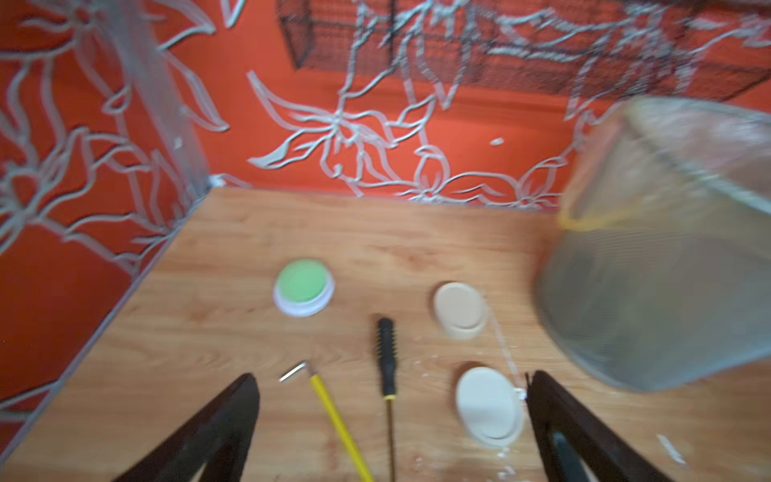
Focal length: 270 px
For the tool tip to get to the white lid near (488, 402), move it 11.9 centimetres to the right, 23.2 centimetres down and 14.3 centimetres forward.
